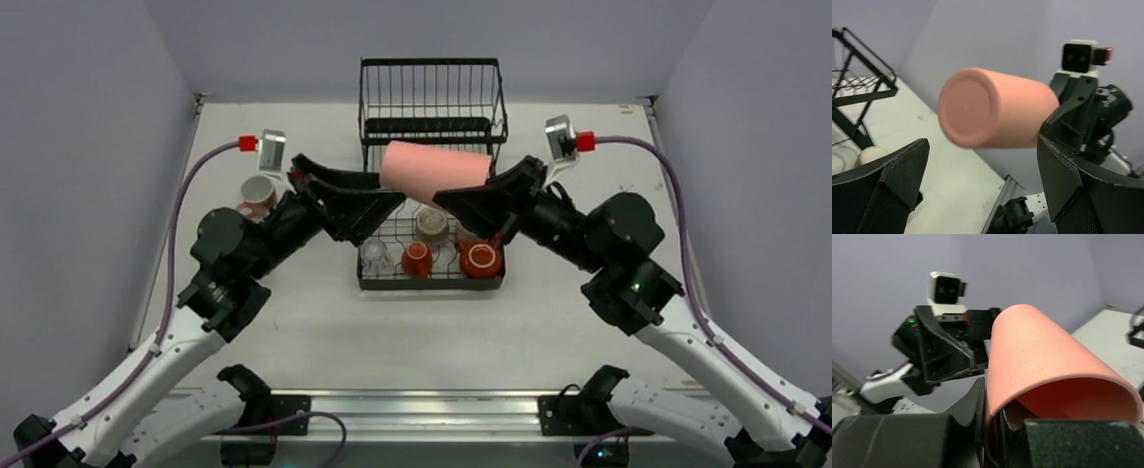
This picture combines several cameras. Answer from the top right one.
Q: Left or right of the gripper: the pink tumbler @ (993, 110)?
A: Right.
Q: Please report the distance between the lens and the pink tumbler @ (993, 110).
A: 14.7 cm.
